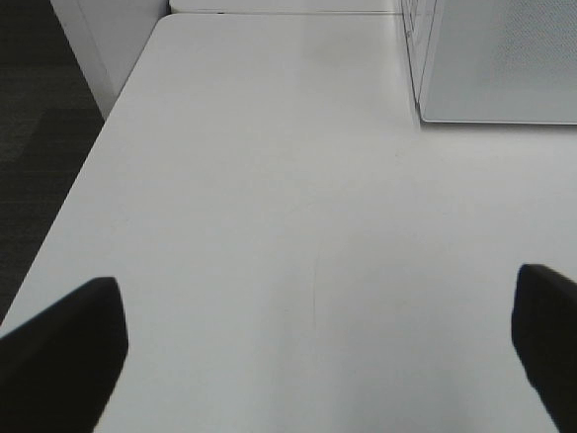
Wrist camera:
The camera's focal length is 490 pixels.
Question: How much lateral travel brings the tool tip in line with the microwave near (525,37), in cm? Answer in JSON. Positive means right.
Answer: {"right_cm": 19.6}

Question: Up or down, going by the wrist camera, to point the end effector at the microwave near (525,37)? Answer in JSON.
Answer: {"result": "up"}

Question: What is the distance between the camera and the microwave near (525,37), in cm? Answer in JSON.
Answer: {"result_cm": 44.5}

